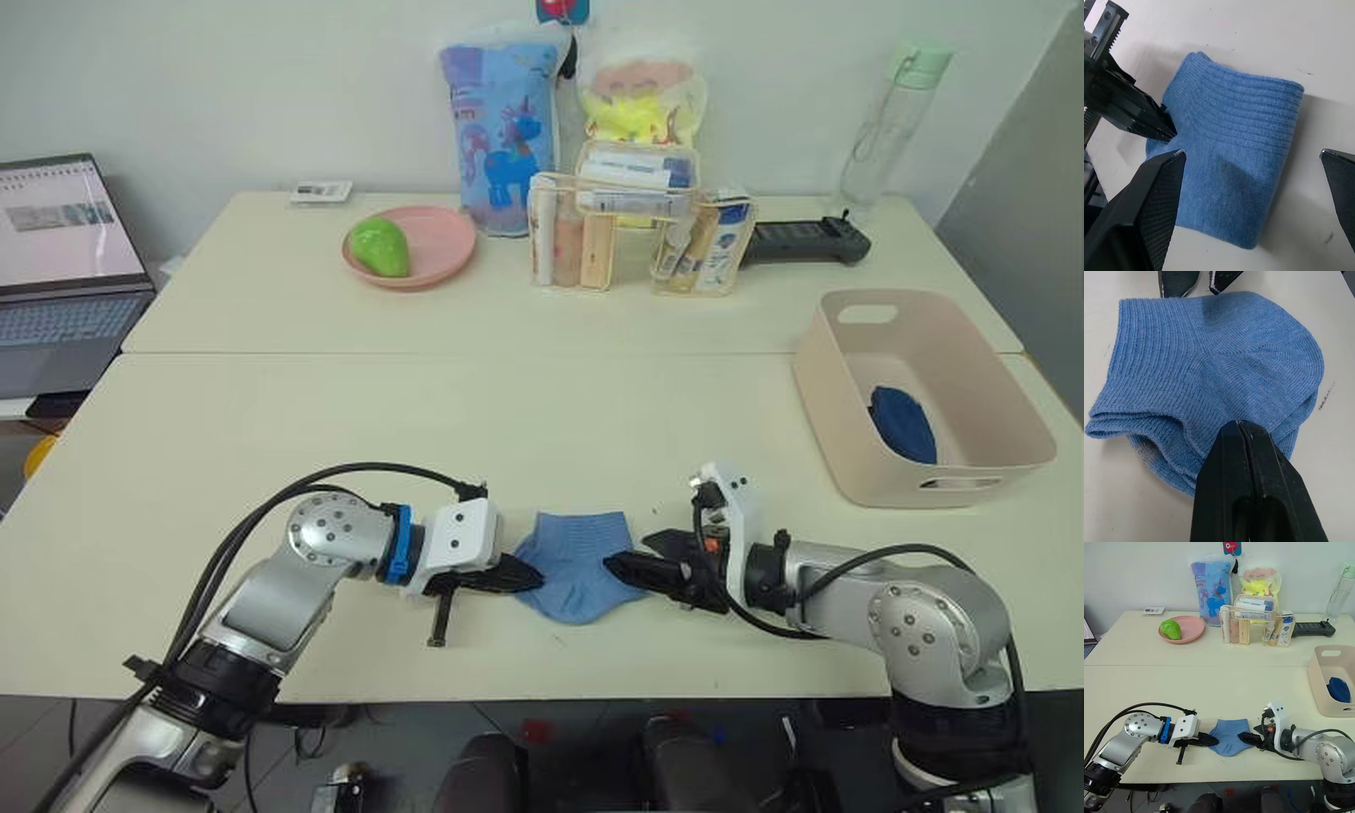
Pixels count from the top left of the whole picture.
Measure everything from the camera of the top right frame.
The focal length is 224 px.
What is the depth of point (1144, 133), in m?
0.162
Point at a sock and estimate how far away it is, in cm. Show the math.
Position in the image: (1236, 134)
Edge pixels: (1190, 228), (1242, 73)
Size in pixels = √((1242 − 1190)² + (228 − 73)²) = 163 px
Physical size ≈ 8.5 cm
Depth = focal length × physical size / size in pixels = 224 × 8.5 / 163 = 11.7 cm
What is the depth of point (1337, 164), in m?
0.089
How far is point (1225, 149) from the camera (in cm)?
11.9
